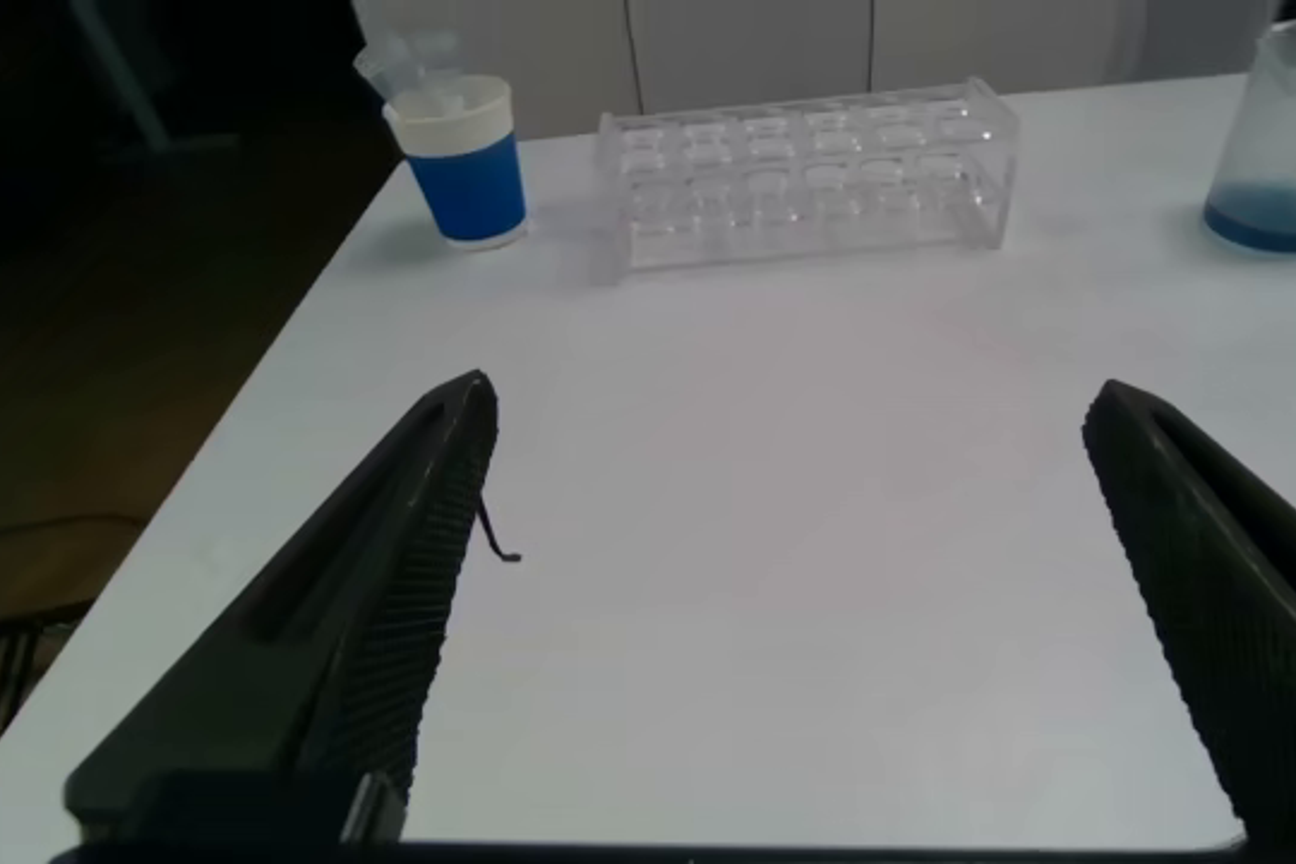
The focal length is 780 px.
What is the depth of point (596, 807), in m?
0.243
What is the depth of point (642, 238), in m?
0.467
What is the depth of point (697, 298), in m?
0.449
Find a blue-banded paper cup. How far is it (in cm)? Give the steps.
Pixel: (452, 121)
Edges: (442, 85), (490, 245)
Size in the image = sqrt((490 - 442)^2 + (245 - 85)^2) = 167 px
Actual size ≈ 10.3 cm
Depth = focal length * actual size / size in the image = 780 * 10.3 / 167 = 48.1 cm
